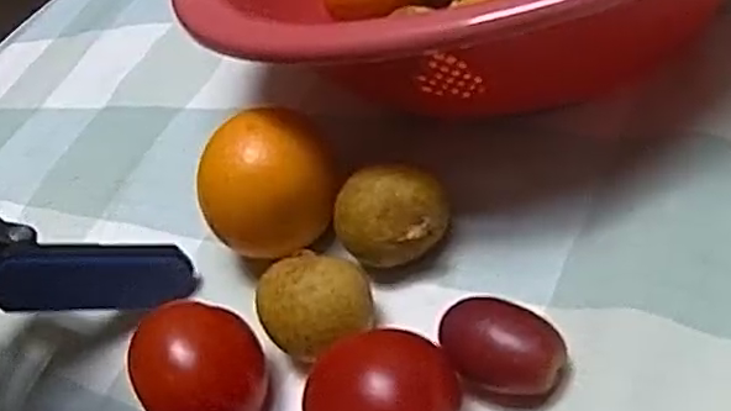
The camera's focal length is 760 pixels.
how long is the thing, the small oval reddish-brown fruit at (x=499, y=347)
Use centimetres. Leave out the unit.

2.7

